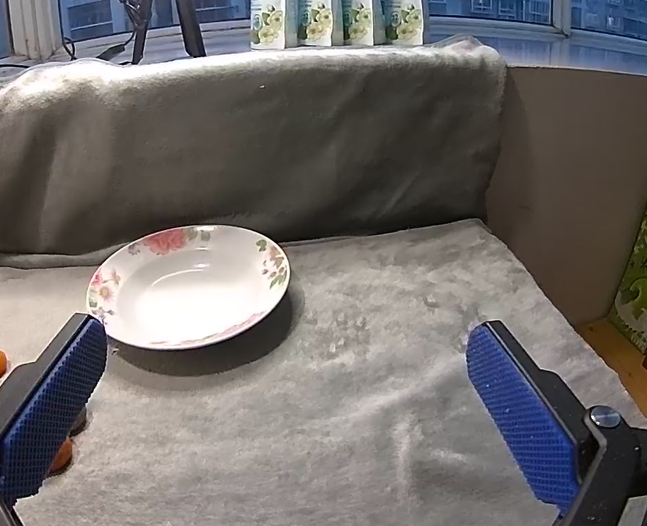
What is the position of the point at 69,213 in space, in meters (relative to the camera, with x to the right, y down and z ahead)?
(-0.271, -0.046, 0.408)

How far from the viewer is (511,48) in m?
1.161

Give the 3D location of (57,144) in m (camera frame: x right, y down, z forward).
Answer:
(-0.269, -0.113, 0.370)

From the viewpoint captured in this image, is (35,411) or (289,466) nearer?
(35,411)

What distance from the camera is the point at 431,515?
0.690 feet

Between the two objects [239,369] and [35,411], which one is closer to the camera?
[35,411]

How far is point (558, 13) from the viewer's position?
3.599ft

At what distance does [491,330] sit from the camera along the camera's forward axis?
0.106m

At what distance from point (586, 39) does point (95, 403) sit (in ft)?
5.275

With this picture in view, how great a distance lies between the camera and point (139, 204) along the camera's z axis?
41.5 centimetres

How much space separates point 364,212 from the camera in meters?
0.466

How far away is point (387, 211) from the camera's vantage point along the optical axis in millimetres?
469

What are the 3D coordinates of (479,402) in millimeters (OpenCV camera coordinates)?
(107, 98, 276)

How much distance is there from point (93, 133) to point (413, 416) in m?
0.369

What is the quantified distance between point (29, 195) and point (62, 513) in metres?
0.339

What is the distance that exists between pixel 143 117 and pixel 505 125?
384 mm

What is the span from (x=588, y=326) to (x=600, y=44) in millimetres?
1094

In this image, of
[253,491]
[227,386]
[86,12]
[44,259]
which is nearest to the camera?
[253,491]

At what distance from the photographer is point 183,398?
0.288 meters

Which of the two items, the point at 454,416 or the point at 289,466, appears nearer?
the point at 289,466

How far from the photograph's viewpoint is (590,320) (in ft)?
2.228

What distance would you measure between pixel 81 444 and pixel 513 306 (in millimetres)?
355

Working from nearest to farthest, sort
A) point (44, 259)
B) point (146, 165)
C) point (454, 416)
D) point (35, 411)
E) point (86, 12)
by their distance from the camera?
point (35, 411) → point (454, 416) → point (146, 165) → point (44, 259) → point (86, 12)
